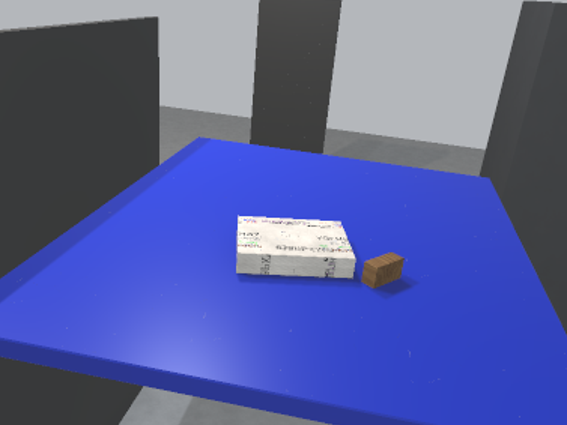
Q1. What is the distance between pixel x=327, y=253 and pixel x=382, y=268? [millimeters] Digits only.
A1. 91

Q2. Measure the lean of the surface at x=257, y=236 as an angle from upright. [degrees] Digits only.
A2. 90

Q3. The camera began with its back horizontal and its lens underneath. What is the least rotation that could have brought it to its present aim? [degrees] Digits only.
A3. 68

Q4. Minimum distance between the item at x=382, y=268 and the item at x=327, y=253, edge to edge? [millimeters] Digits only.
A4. 15

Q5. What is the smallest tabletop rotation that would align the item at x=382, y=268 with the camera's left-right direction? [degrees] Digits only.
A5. 40

